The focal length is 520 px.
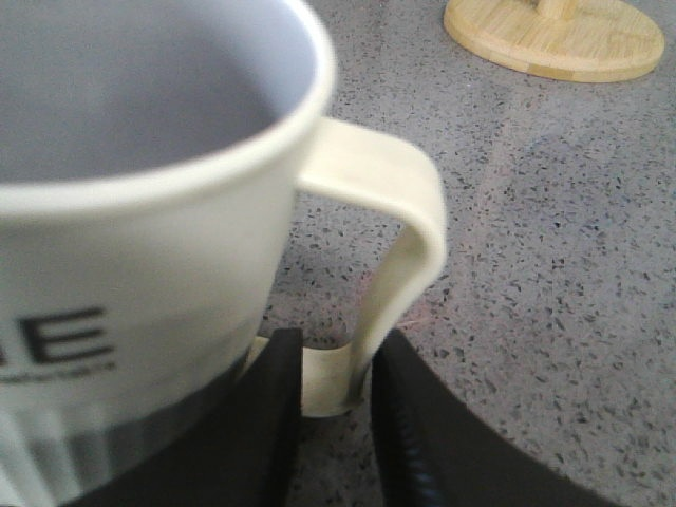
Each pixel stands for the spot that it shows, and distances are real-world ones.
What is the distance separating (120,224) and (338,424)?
0.092 metres

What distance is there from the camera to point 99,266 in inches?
2.67

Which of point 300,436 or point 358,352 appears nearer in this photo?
point 358,352

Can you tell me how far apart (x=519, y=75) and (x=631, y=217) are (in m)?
0.118

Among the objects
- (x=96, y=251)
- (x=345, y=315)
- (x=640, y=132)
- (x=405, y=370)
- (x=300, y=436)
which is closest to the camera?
(x=96, y=251)

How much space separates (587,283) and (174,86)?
5.74 inches

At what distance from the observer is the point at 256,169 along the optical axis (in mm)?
70

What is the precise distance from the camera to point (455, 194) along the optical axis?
0.689 ft

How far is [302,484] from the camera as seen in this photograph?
4.96 inches

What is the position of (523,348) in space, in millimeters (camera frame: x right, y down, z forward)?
(57, 32, 158)

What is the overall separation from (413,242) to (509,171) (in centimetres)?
15.6

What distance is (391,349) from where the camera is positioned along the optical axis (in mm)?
105

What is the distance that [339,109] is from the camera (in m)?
0.253

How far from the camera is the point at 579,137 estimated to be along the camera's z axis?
0.808 feet

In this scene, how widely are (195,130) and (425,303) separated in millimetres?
90

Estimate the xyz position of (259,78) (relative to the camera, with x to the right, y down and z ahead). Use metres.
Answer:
(-0.014, -0.031, 0.101)

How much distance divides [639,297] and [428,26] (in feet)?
0.729

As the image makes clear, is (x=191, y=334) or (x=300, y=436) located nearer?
(x=191, y=334)

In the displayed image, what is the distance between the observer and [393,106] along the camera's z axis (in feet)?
0.845

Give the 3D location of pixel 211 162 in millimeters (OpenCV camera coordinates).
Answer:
(-16, -10, 68)

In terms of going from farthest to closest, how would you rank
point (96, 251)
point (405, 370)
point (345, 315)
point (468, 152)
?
point (468, 152)
point (345, 315)
point (405, 370)
point (96, 251)

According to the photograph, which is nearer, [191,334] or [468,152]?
[191,334]

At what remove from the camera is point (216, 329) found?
8.7 centimetres
